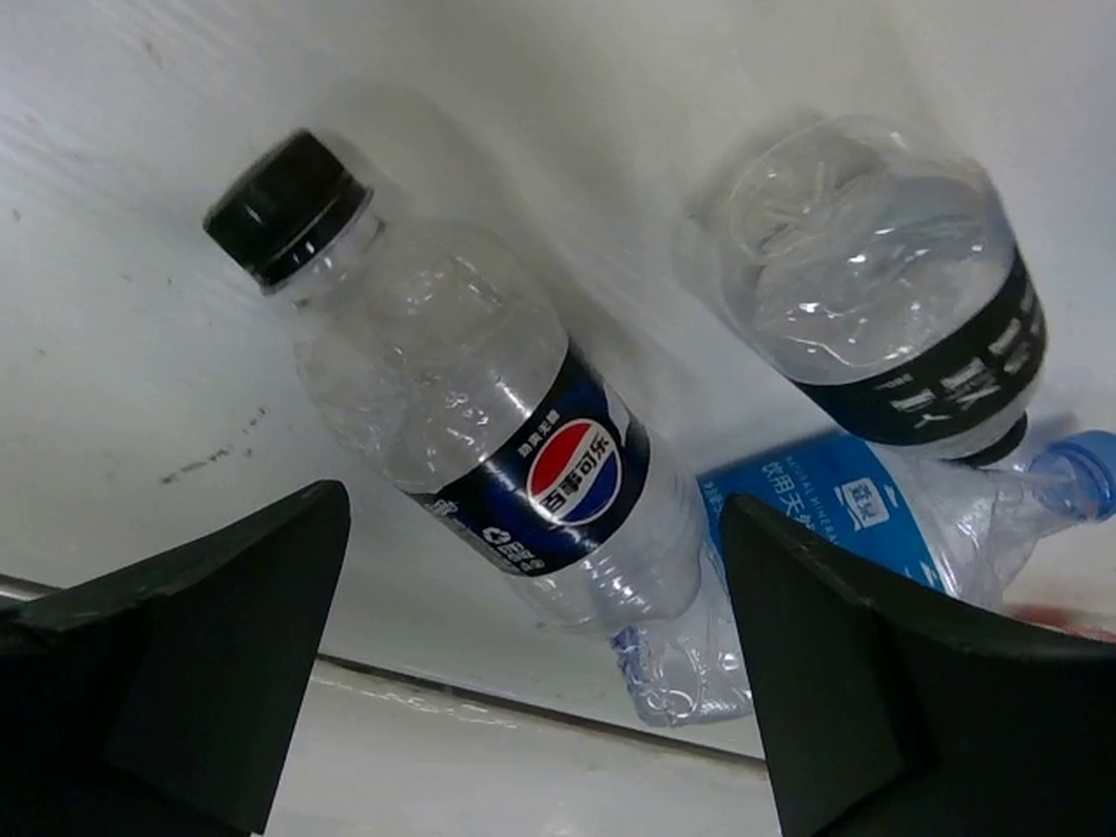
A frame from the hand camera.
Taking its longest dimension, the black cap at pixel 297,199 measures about 30 mm.
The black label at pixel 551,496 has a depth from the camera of 162 mm.
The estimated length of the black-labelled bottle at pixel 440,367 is 145 mm.
